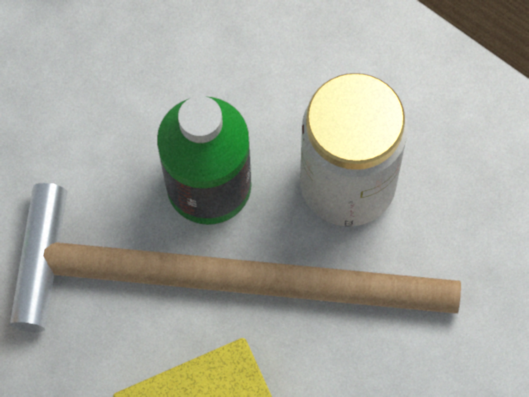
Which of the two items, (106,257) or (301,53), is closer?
(106,257)

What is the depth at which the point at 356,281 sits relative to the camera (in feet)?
3.602

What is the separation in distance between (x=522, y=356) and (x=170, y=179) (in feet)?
0.963

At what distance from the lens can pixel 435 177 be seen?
1.153m

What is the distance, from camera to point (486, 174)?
115.3 cm

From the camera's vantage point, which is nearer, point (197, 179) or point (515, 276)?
point (197, 179)

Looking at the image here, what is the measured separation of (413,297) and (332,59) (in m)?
0.215

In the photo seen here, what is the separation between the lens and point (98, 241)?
44.80 inches

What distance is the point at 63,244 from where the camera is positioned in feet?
3.659

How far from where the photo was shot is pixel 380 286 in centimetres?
109.6

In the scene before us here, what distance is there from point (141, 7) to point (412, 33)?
221mm

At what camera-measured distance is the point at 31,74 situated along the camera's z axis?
3.897ft

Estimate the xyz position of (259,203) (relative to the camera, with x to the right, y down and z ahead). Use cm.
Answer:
(-0.4, 0.4, 114.7)

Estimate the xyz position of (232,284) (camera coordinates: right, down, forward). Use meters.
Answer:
(-0.024, 0.064, 1.103)

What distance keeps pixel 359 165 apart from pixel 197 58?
22.5cm

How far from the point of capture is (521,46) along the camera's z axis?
157.8 centimetres

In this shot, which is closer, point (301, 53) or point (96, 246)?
point (96, 246)
